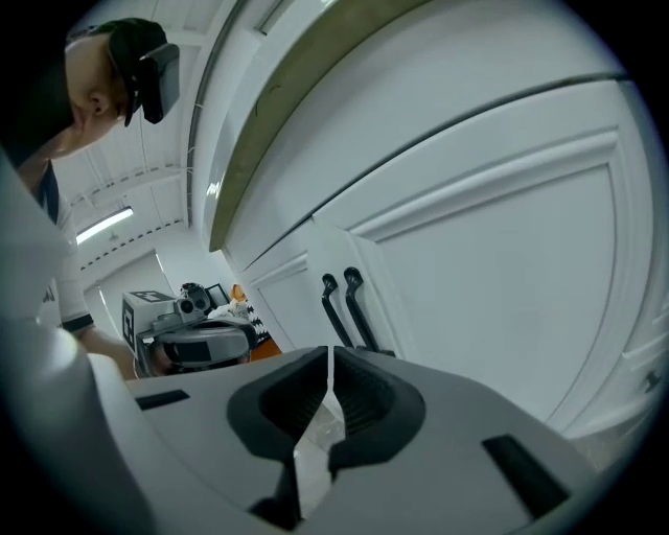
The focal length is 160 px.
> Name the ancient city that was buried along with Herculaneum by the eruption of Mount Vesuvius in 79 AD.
The city was Pompeii.
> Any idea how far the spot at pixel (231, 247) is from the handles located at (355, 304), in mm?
about 297 mm
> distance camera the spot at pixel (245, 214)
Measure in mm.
about 216 mm
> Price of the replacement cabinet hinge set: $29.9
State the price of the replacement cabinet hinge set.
The replacement cabinet hinge set costs $29.9.
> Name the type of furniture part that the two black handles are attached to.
White cabinet doors
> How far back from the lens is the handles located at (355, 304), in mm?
about 150 mm
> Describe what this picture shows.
A fisheye view from a gripper shows its black-tipped jaws in front of white cabinets, with a person in a cap on the left and another gripper-like device in the background.
